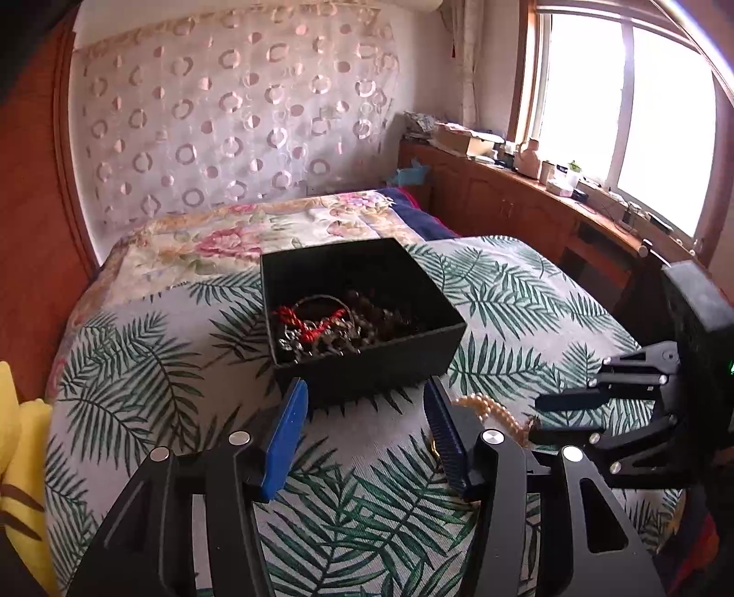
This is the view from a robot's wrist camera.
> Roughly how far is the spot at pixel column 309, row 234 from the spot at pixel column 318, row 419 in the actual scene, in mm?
925 mm.
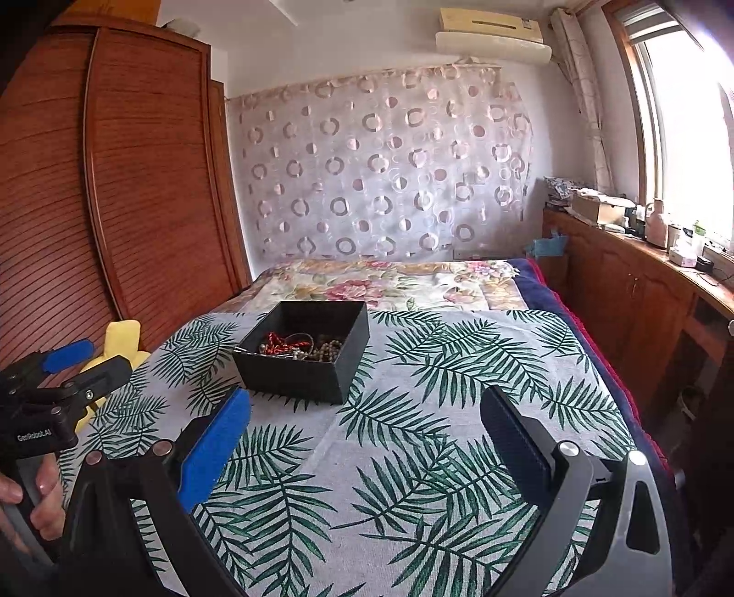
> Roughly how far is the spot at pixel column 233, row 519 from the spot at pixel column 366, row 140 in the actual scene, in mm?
2155 mm.
